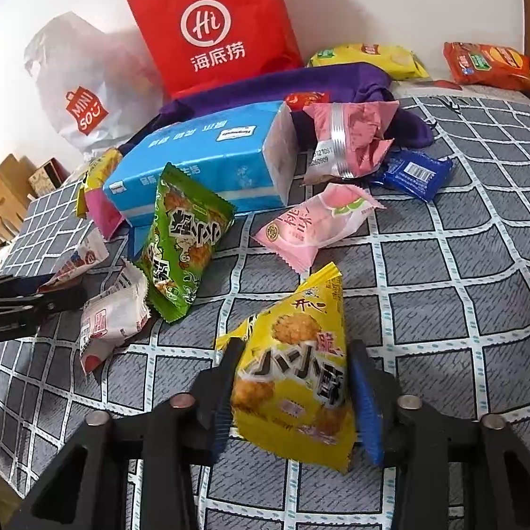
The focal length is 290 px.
- Starting at the blue tissue pack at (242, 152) and applying the offset to the pink packet at (331, 216) twice, on which side of the pink packet at (331, 216) do you land, right or left?
= right
- If the image were flipped top-to-bottom, would the blue tissue pack lie to the right or left of the pink packet at (331, 216)?
= left
- Turn this picture through a half turn: is the purple cloth at (346, 86) then on the right or left of it?
= left
